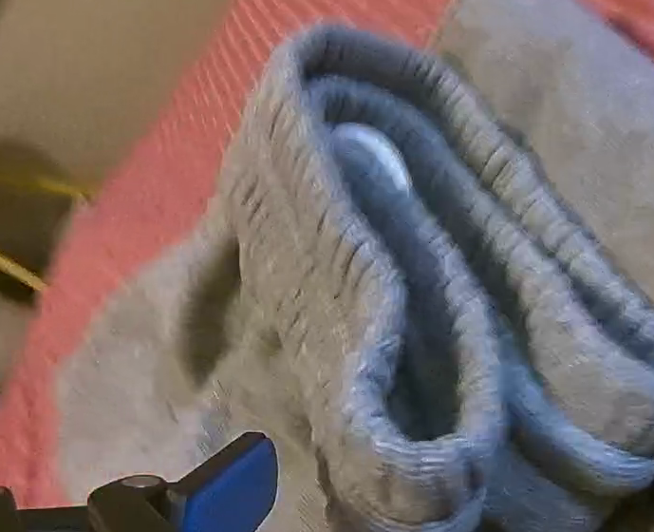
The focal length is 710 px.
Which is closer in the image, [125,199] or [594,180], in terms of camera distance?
[594,180]

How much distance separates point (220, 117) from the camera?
563mm

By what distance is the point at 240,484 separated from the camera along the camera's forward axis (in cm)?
11.7

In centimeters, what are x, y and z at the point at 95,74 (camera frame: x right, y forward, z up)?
(-79.8, 223.3, 63.3)

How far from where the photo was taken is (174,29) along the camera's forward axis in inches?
85.71

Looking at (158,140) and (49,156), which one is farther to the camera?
(49,156)

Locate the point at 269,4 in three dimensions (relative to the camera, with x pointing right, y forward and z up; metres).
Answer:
(-0.056, 0.579, 0.223)

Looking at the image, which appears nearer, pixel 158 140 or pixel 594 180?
pixel 594 180

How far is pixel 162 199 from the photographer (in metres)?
0.587

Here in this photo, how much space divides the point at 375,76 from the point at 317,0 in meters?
0.347

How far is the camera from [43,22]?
6.835 feet

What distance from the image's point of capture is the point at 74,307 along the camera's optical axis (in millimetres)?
723

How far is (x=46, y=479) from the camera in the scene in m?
0.661

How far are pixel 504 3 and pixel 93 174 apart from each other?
2.440 m

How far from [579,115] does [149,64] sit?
7.379 feet

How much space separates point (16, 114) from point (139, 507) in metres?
2.497

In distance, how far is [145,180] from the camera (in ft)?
2.126

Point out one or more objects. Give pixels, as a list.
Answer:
- ribbed waistband [452,301]
